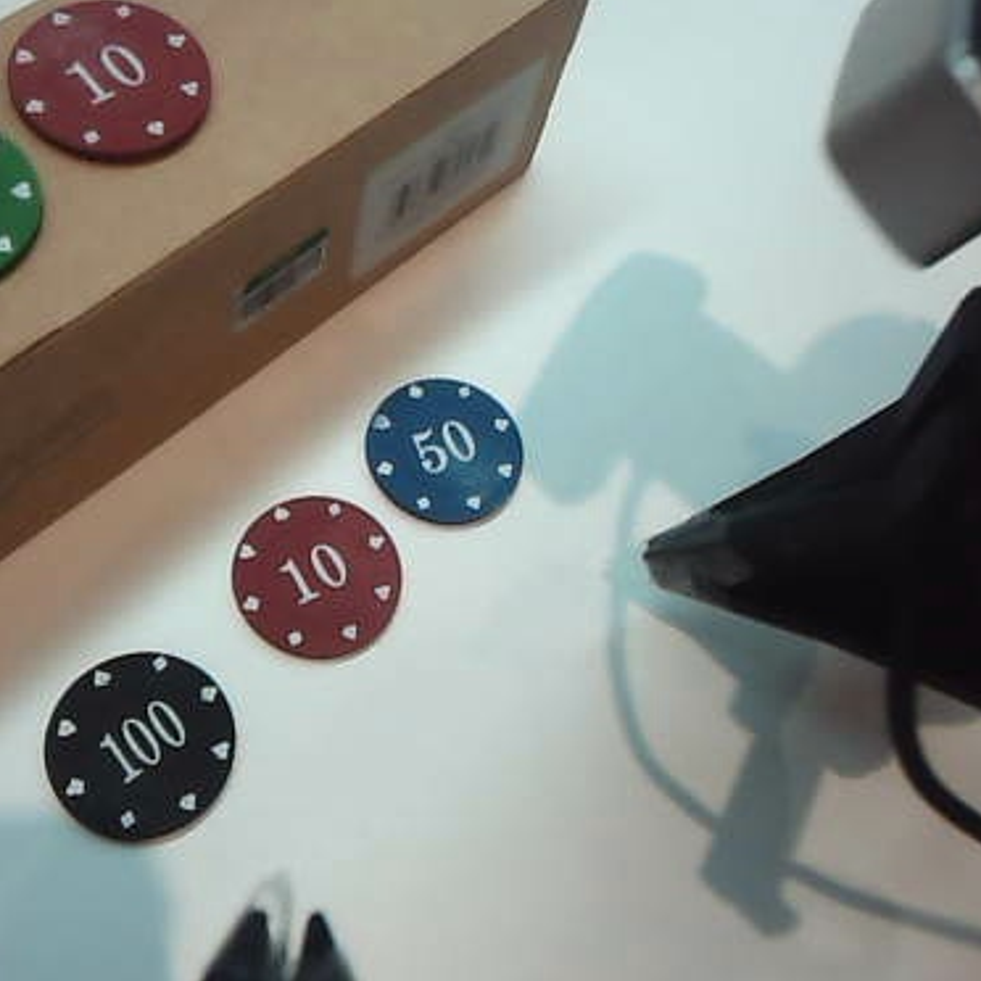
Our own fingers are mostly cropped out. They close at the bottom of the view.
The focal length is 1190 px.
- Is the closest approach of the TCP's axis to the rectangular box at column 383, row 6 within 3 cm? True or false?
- False
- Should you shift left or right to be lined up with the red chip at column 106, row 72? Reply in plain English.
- Compared with the jaws, the red chip at column 106, row 72 is off to the left.
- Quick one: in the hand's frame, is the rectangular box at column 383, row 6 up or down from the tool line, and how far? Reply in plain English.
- For the arm to point straight at the rectangular box at column 383, row 6, its up/down shift in the end effector's frame is 4.4 cm up.
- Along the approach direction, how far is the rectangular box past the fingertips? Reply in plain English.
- The forward offset of the rectangular box from the gripper's fingertips along the gripper's axis is 20.8 cm.
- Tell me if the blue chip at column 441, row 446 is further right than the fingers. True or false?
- True
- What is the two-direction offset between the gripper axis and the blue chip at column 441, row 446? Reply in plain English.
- Aligning the claw with the blue chip at column 441, row 446 in the tool frame takes 1.8 cm right and 5.3 cm down.
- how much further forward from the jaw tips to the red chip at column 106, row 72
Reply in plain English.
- The forward distance from the fingertips along the gripper's axis to the red chip at column 106, row 72 is 17.7 cm.
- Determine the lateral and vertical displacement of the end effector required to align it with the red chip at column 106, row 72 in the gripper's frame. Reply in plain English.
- In the gripper's frame, pointing the fingers straight at the red chip at column 106, row 72 calls for a shift of 4.9 cm left and 3.6 cm up.
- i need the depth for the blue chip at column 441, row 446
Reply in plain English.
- The distance between the camera and the blue chip at column 441, row 446 comes out to 28.8 cm.
